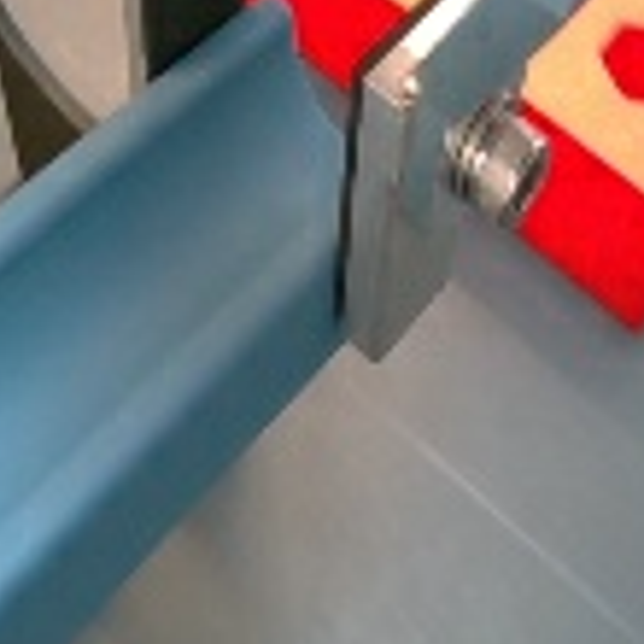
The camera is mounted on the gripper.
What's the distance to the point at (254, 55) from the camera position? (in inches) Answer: 6.4 in
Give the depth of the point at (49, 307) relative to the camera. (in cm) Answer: 12.9 cm
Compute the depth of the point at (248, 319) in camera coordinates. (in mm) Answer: 138 mm
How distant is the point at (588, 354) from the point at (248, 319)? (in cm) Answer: 24.7 cm
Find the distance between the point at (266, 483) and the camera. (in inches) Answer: 12.7 in
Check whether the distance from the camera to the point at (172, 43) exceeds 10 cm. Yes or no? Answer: yes
